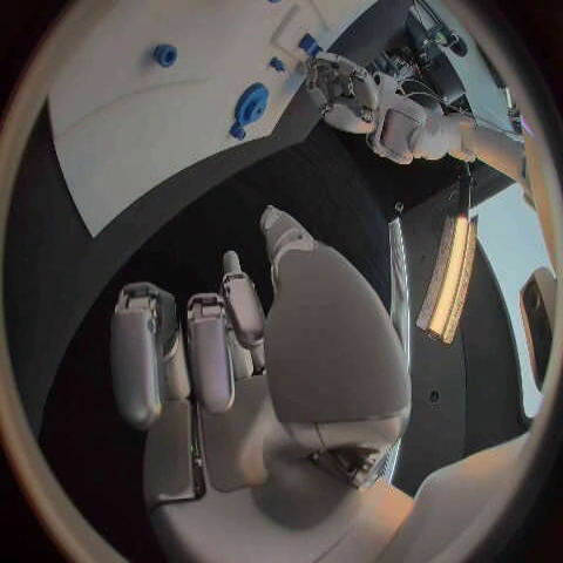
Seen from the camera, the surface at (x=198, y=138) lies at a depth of 6.5 inches.
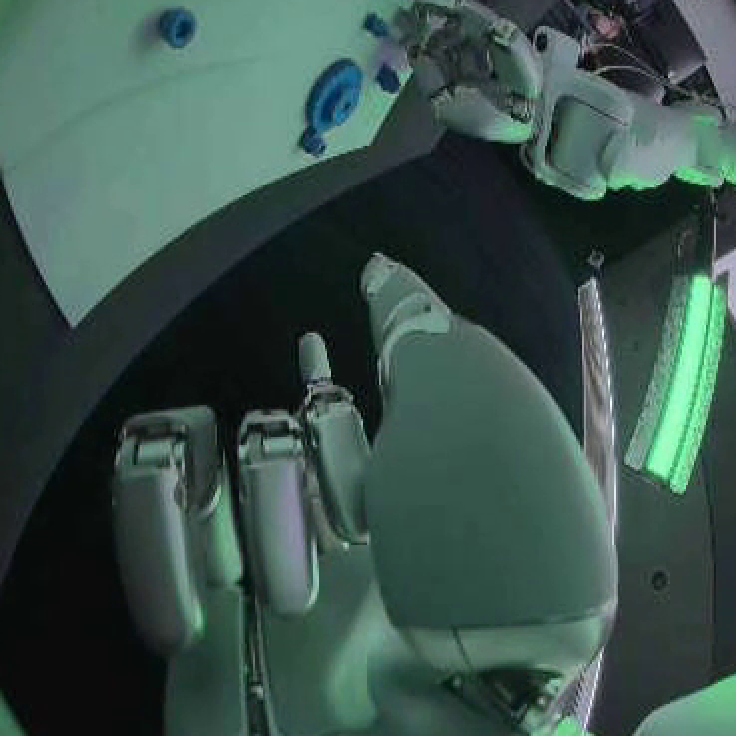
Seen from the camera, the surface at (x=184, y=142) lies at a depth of 4.9 inches.
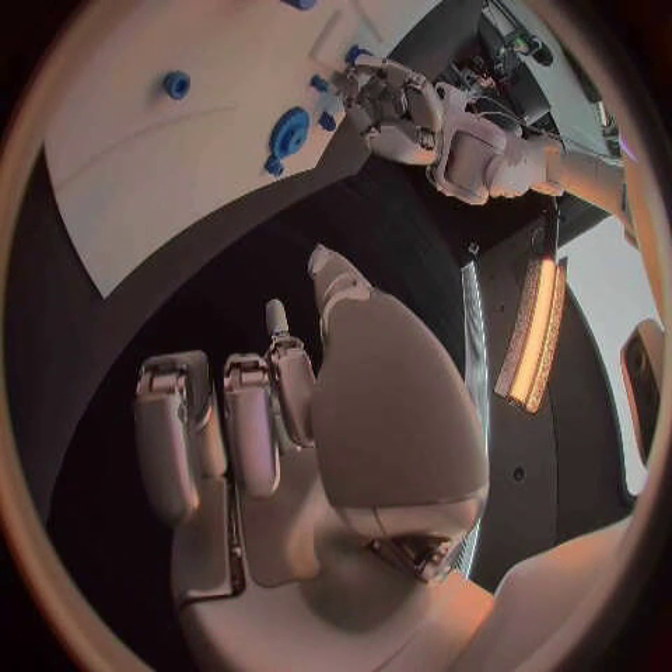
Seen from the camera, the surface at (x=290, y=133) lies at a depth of 6.9 inches.
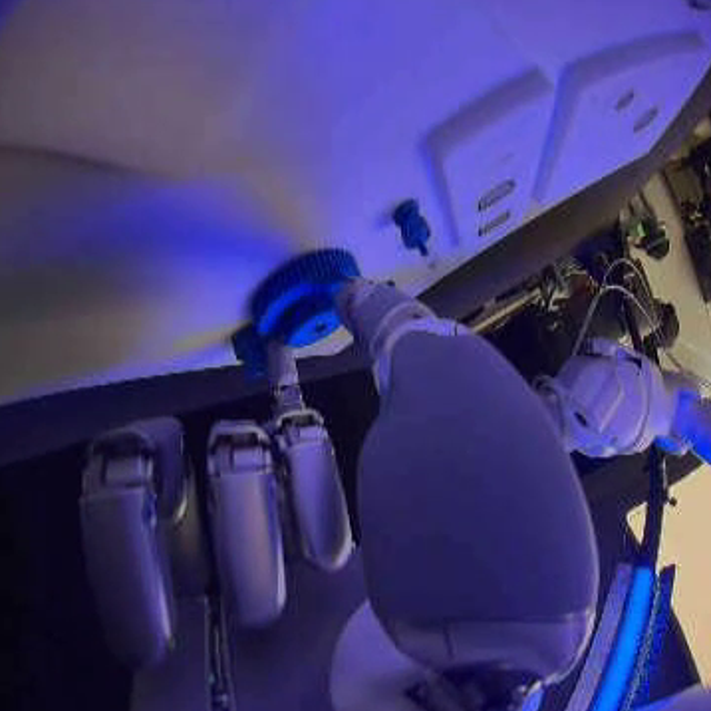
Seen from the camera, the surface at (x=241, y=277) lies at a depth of 4.3 inches.
